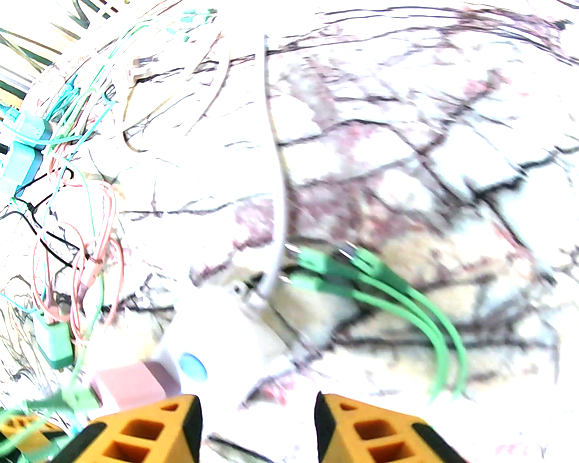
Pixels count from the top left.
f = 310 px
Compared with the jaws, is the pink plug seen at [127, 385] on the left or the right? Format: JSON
{"answer": "left"}

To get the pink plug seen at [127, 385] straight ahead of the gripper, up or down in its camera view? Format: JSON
{"answer": "down"}

